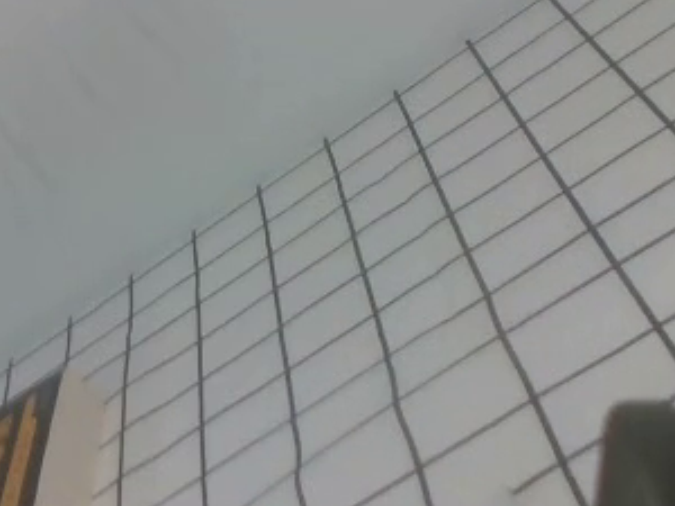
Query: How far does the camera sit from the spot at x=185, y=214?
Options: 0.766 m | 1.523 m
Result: 0.766 m
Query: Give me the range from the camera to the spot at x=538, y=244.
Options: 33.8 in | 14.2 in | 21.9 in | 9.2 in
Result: 21.9 in
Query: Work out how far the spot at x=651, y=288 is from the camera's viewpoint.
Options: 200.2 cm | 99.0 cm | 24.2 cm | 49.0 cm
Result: 49.0 cm
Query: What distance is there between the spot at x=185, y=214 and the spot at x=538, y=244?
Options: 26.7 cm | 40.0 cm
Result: 26.7 cm
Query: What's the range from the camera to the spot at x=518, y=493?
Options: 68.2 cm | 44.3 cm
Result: 44.3 cm
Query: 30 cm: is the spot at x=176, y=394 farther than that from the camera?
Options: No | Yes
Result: Yes
